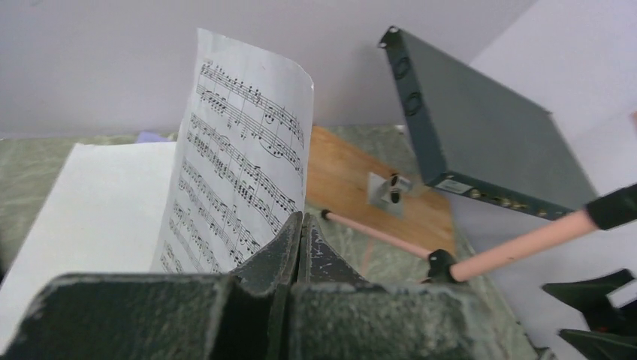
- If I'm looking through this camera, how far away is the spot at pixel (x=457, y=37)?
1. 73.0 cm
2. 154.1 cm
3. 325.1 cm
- 1.
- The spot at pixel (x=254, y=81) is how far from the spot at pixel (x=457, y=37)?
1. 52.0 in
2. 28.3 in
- 2.
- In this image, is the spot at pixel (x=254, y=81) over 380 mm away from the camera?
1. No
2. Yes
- 1.
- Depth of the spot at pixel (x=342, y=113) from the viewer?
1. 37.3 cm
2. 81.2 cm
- 2.
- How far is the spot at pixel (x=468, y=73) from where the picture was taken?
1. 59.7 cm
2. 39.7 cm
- 1.
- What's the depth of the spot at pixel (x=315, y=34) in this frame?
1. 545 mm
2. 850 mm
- 1.
